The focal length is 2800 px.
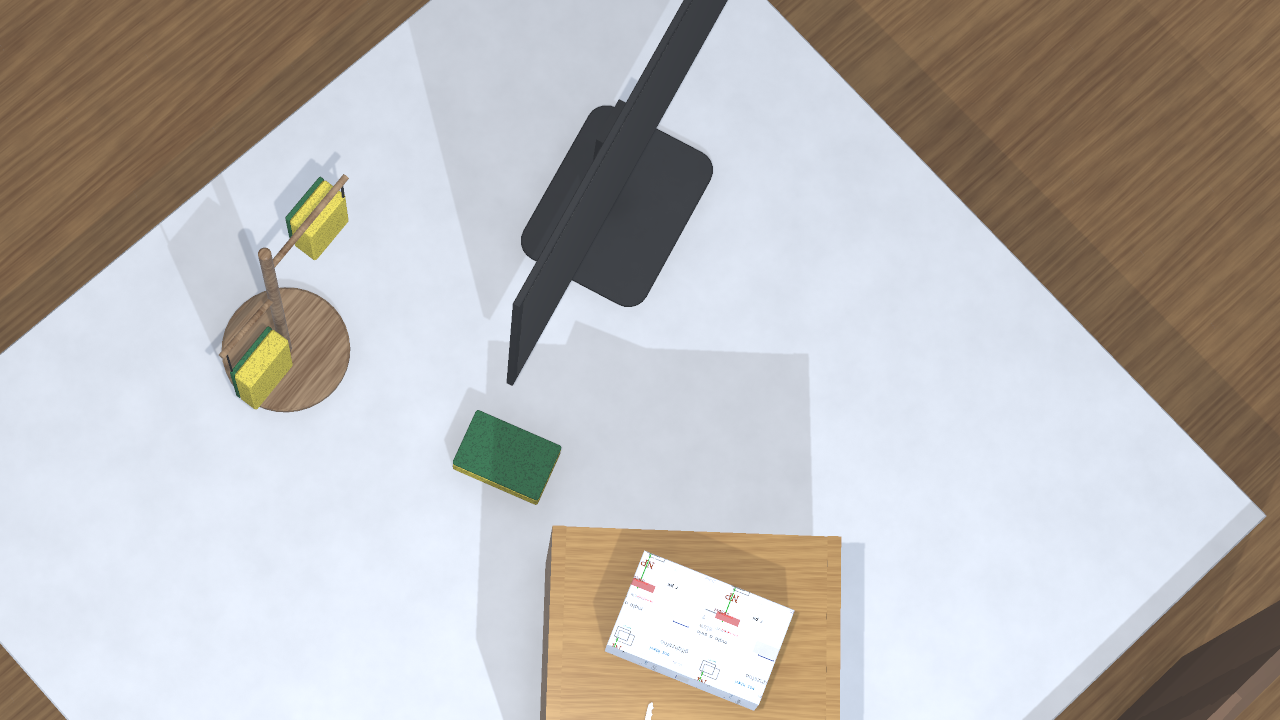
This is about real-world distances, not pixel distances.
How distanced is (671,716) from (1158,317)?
143.6 centimetres

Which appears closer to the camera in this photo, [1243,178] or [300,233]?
[300,233]

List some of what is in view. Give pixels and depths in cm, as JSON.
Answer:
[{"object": "sponge", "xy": [261, 368], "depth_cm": 317.3}]

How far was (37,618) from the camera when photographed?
324.7 cm

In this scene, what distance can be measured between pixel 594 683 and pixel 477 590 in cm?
30.4

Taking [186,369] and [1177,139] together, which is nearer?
[186,369]

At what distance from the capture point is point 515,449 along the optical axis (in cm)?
330.1

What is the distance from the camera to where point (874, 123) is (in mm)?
3467

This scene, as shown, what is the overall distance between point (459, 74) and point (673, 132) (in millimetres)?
273

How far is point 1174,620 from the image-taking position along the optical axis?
4.06 metres

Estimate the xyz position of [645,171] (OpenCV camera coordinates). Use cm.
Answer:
(0.7, -23.1, 342.1)

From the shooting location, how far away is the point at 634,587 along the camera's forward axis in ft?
9.87

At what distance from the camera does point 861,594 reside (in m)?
3.32

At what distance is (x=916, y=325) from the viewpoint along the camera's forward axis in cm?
340.6

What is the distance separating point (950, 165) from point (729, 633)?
1.39m

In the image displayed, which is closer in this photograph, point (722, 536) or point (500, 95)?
point (722, 536)

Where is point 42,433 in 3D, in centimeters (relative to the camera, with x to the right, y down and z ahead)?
(-70.5, 8.7, 330.2)

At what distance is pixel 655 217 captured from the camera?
340.8cm
